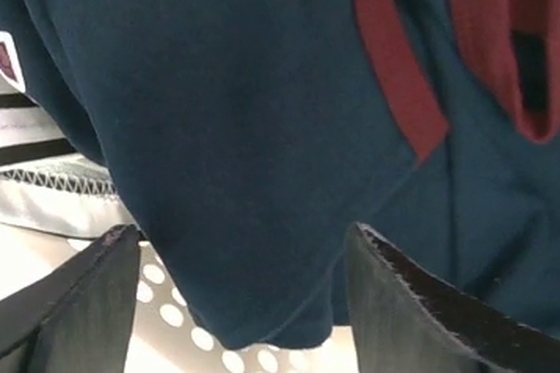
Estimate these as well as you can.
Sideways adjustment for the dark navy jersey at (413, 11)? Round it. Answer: Right 5 centimetres
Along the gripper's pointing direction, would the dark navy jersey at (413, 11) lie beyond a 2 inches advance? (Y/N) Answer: Y
